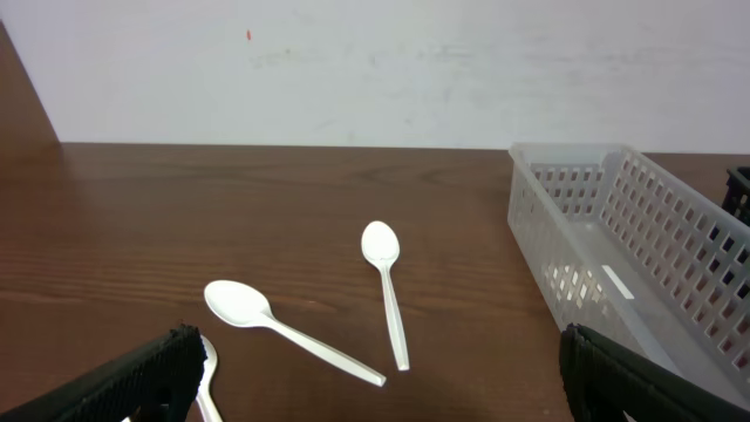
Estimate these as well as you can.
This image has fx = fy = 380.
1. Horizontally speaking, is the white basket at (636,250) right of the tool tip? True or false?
True
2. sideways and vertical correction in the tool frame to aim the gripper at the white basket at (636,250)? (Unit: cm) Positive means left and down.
(-26.0, 12.9)
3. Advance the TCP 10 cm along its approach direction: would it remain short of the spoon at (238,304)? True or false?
True
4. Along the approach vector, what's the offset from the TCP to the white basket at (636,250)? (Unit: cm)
25.3
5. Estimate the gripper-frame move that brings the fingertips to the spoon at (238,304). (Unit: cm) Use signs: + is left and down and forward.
(11.4, 13.4, 17.6)
